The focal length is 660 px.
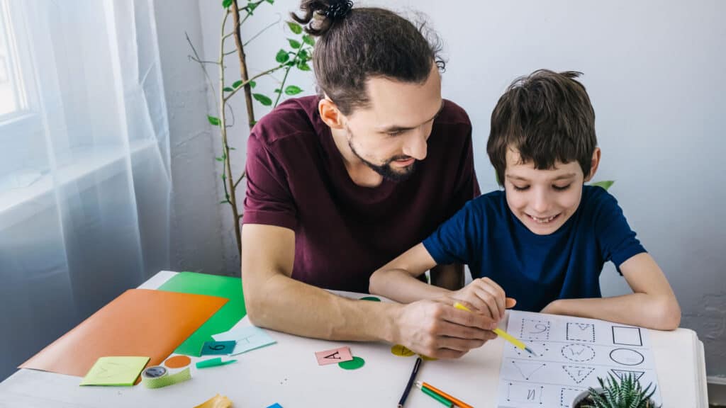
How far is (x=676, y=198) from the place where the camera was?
72.6 inches

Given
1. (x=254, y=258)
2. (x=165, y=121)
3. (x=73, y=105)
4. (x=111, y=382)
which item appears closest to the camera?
(x=111, y=382)

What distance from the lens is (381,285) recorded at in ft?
4.17

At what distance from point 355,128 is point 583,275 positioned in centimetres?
53

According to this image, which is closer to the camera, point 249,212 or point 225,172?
point 249,212

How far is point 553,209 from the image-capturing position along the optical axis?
122 centimetres

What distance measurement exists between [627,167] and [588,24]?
41 cm

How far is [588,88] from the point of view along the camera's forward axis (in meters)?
1.81

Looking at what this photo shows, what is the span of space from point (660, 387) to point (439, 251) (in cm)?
50

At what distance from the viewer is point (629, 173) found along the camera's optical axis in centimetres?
186

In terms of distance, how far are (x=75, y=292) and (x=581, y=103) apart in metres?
1.17

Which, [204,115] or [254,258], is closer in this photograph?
[254,258]

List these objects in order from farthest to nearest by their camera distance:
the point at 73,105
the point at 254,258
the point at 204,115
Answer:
the point at 204,115
the point at 73,105
the point at 254,258

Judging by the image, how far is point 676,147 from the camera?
1800 millimetres

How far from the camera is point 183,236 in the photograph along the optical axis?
211 centimetres

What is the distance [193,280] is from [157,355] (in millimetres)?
278

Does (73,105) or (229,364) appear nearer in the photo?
(229,364)

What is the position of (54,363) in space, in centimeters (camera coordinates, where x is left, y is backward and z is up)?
(49, -105, -25)

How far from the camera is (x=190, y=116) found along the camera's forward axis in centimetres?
206

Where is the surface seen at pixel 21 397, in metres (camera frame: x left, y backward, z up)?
(0.50, -0.97, -0.28)

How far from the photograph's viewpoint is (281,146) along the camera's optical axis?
1293mm

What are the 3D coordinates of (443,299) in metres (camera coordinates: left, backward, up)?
(-0.13, -1.07, -0.16)

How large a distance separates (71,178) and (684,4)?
154cm
